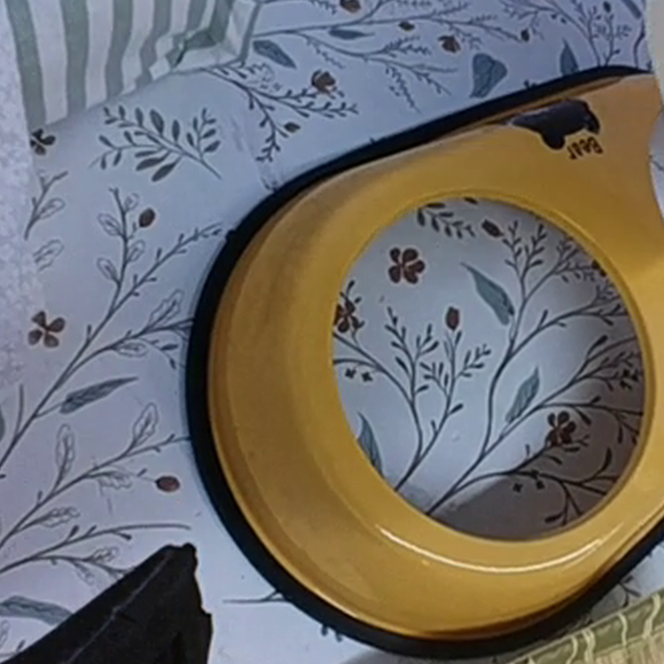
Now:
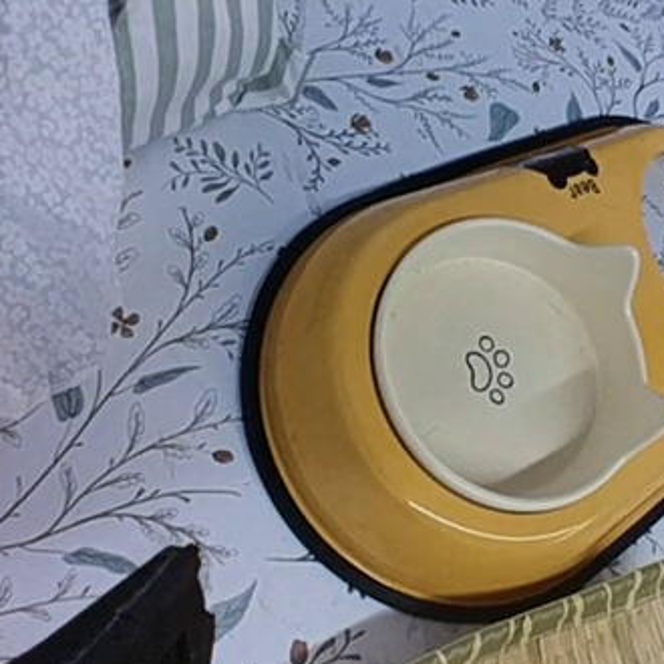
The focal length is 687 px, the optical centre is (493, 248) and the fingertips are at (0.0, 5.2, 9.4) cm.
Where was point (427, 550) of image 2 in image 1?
[412, 584]
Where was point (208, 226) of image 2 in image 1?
[143, 209]
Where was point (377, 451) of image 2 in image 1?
[344, 475]
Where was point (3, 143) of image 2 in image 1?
out of view
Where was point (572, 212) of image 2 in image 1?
[571, 175]
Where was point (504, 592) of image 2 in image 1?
[506, 622]
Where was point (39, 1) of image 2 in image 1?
out of view
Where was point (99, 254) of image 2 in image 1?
[1, 254]
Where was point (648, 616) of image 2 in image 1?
out of view
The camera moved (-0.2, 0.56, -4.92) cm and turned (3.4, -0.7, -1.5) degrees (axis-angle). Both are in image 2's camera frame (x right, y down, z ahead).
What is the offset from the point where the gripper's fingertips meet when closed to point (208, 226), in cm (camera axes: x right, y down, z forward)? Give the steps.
Same point in image 1: (143, 209)
Lens distortion: too large to triangulate
Depth by eye ≈ 28.9 cm
Right of the camera ≈ -12.7 cm
Down from the camera ≈ -1.0 cm
Offset = (right, down, depth) - fingertips = (-12.7, -1.0, 28.9) - (0.0, 5.2, 9.4) = (-12.7, -6.2, 19.5) cm
Between the fingers? no
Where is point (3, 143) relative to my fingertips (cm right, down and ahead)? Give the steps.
Same point in image 1: out of view, so can't triangulate
Depth by eye ≈ 17.8 cm
Right of the camera ≈ -15.5 cm
Down from the camera ≈ -3.3 cm
Offset = (right, down, depth) - fingertips = (-15.5, -3.3, 17.8) - (0.0, 5.2, 9.4) = (-15.5, -8.5, 8.4) cm
Between the fingers? no
